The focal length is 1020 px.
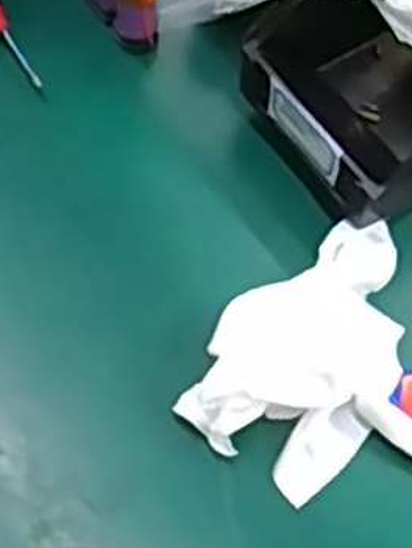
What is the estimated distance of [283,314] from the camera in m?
0.445

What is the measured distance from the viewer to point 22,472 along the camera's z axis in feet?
1.407

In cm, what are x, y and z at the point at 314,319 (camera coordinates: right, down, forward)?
(4.6, 1.9, 44.1)

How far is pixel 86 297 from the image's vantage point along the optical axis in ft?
1.542

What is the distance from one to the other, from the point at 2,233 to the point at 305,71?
0.579ft

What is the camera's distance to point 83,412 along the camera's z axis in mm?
443

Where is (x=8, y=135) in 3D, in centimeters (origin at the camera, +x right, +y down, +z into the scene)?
(-10.2, -7.2, 51.6)

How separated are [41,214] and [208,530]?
17.1cm

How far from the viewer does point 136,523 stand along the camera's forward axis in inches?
16.60

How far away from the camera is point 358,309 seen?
0.451 meters

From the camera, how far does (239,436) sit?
1.445ft

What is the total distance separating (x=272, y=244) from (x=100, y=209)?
8.7cm

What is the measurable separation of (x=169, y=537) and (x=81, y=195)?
17.5cm

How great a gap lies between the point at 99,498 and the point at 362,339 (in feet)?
0.429

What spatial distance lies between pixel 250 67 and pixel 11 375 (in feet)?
0.609

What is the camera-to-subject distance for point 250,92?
0.499m

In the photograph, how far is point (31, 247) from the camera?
0.482m

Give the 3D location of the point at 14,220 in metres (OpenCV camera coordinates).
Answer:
(-0.093, -0.026, 0.488)
